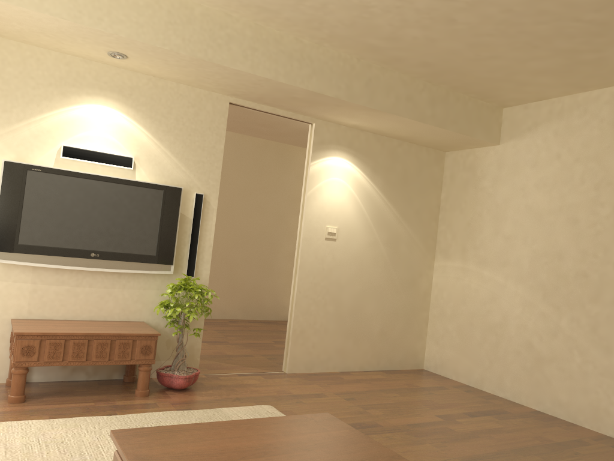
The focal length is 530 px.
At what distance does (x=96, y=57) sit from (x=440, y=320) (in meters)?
4.47

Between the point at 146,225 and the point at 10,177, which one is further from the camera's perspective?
the point at 146,225

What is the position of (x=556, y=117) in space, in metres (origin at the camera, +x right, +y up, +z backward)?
(2.42, 1.10, -5.17)

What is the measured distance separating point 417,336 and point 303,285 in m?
1.71

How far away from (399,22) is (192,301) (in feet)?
9.56

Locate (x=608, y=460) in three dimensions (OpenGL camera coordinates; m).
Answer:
(2.18, -1.66, -3.84)

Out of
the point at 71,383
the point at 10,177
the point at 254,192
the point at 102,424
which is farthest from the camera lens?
the point at 254,192

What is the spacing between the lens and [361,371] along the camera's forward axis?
5.83m

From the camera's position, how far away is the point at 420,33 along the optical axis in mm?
4064

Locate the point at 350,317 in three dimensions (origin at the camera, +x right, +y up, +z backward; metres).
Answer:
(0.47, -0.94, -5.74)

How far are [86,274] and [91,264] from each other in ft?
0.45

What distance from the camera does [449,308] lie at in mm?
6072

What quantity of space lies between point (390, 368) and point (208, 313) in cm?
249

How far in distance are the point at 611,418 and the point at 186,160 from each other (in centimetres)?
423

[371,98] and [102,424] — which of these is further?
[371,98]

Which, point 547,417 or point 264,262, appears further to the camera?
point 264,262

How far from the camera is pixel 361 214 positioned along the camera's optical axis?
5772mm

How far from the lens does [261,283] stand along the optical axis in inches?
346

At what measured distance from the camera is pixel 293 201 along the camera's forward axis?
9054mm

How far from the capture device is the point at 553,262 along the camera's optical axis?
503 centimetres

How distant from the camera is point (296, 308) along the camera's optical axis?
5387mm

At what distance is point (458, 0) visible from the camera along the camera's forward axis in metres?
3.48

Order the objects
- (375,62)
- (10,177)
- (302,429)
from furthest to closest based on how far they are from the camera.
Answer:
(375,62) > (10,177) > (302,429)
